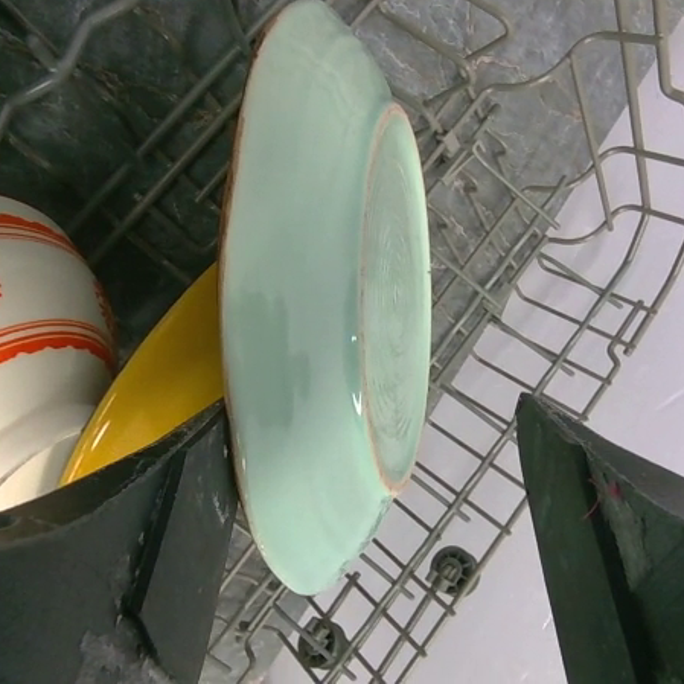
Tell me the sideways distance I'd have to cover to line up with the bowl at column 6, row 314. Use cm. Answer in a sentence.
The arm's lateral step to align the jaws with the bowl at column 6, row 314 is 8.9 cm left.
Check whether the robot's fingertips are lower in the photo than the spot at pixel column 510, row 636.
No.
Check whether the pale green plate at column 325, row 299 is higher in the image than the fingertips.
Yes.
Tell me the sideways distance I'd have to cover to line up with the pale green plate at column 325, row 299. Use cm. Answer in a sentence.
The arm's lateral step to align the jaws with the pale green plate at column 325, row 299 is 1.2 cm left.
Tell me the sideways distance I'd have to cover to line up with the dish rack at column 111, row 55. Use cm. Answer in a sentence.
The arm's lateral step to align the jaws with the dish rack at column 111, row 55 is 9.0 cm left.
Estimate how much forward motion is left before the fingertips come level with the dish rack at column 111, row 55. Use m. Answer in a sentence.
The forward distance from the fingertips along the tool axis to the dish rack at column 111, row 55 is 0.114 m.
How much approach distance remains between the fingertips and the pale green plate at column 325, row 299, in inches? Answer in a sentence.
Counting only the direction the gripper points, the pale green plate at column 325, row 299 is ahead of the jaw tips by 0.3 in.
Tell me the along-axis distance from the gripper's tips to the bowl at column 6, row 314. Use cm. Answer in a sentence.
Only counting the approach direction, the bowl at column 6, row 314 is forward of the fingertip plane by 1.1 cm.
